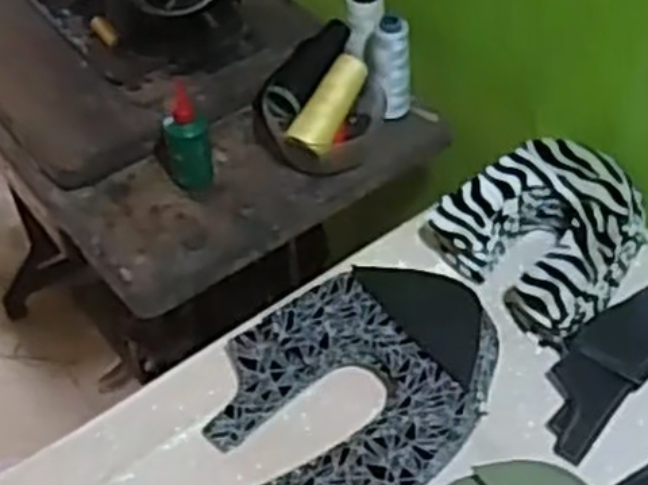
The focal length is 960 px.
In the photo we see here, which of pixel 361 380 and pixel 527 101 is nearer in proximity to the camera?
pixel 361 380

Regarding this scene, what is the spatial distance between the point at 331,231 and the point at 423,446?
0.682 m

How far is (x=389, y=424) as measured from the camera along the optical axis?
0.749m

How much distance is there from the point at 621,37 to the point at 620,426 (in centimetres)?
33.1

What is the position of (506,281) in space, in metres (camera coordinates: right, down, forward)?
(0.165, 0.035, 0.861)

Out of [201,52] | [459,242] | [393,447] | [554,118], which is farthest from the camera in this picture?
[201,52]

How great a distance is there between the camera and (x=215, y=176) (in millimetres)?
965

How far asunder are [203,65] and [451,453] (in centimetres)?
54.4

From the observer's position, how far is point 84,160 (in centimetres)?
97.2

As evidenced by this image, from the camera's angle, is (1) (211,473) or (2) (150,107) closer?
(1) (211,473)

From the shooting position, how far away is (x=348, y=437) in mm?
751

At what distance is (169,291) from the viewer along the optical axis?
0.876 meters

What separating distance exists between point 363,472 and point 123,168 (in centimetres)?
41.8

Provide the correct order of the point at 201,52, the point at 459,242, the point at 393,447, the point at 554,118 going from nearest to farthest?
the point at 393,447 < the point at 459,242 < the point at 554,118 < the point at 201,52

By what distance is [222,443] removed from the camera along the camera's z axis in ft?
2.504

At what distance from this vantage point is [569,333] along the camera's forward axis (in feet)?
2.631

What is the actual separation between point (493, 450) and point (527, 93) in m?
0.379

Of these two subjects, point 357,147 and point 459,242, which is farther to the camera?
point 357,147

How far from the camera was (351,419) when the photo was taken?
2.502 feet

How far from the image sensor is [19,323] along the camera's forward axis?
1774mm

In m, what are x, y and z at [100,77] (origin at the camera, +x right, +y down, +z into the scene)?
(-0.239, -0.176, 1.045)

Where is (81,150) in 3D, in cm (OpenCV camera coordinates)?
(-24.3, -9.2, 97.8)
